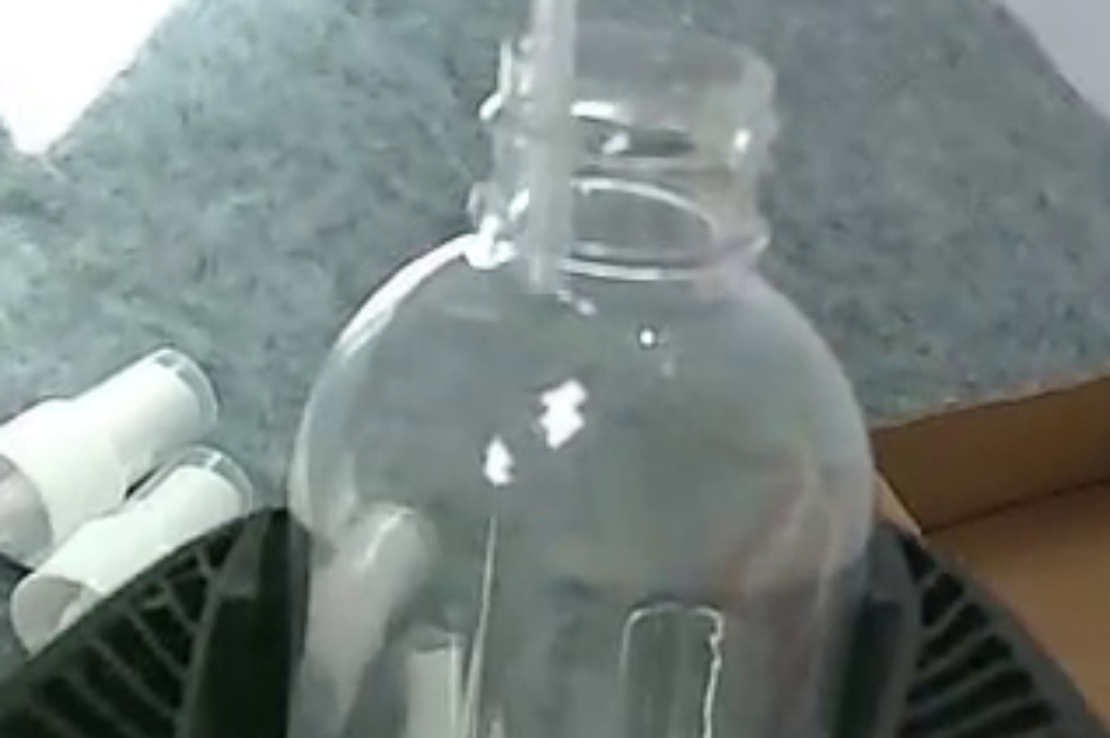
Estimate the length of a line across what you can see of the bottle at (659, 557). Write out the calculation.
Actual size ≈ 4.0 cm
Opposite edges: (313, 542), (855, 566)
Apparent size = sqrt((855 - 313)^2 + (566 - 542)^2) = 543 px
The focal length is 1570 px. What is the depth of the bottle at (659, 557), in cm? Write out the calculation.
Depth = focal length * actual size / apparent size = 1570 * 4.0 / 543 = 11.6 cm
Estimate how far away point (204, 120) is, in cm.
33.0
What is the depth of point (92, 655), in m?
0.10
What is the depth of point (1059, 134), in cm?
47.8
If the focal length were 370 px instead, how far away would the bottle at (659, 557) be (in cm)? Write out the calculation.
Depth = focal length * actual size / apparent size = 370 * 4.0 / 543 = 2.7 cm
